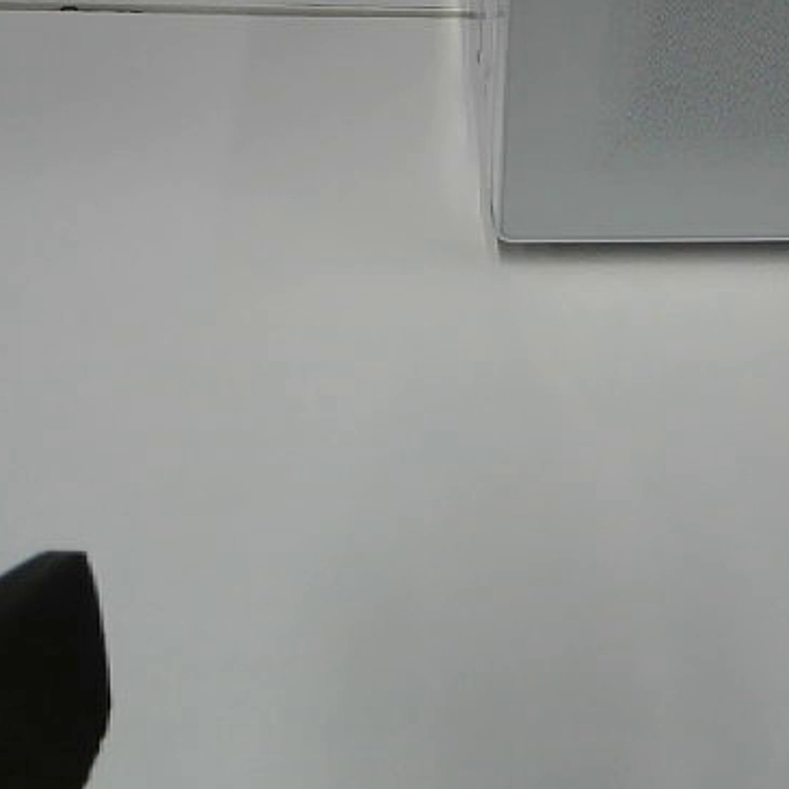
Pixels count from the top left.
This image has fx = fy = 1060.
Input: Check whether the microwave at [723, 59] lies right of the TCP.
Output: yes
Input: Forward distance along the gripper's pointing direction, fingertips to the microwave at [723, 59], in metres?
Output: 0.328
